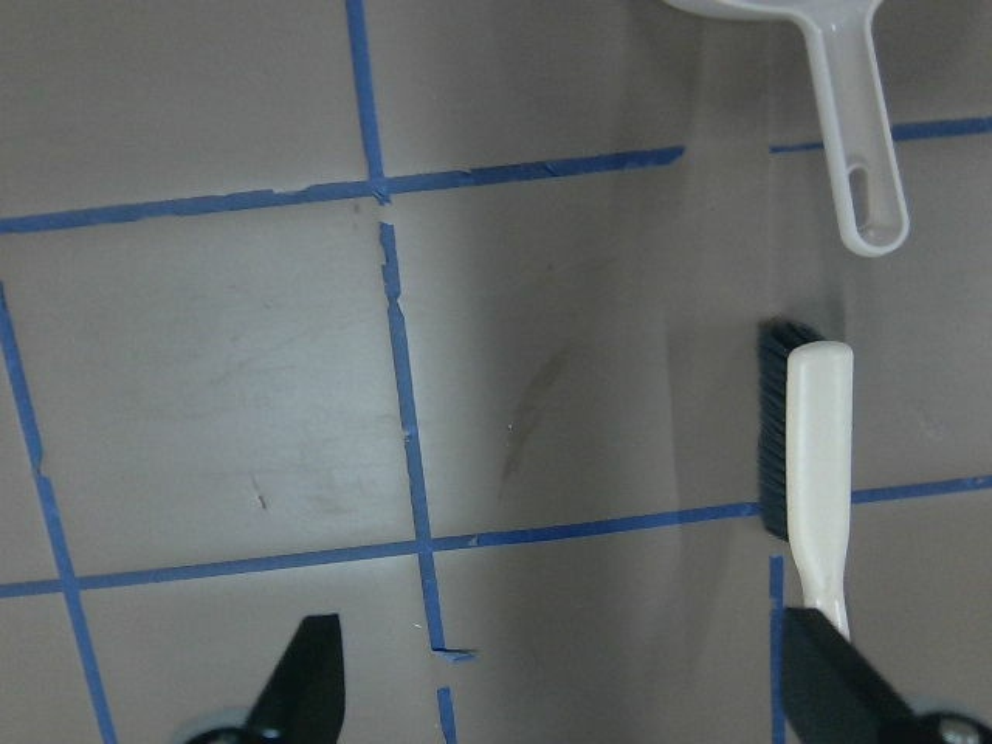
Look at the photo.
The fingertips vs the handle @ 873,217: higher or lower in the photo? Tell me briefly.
The fingertips are lower in the photo.
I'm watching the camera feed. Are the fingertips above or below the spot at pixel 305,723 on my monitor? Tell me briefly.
In the image, the fingertips are above the spot at pixel 305,723.
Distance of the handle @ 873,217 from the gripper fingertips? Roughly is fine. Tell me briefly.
31 cm.
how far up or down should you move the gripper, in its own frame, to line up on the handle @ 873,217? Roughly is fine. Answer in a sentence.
It's 11 cm up.
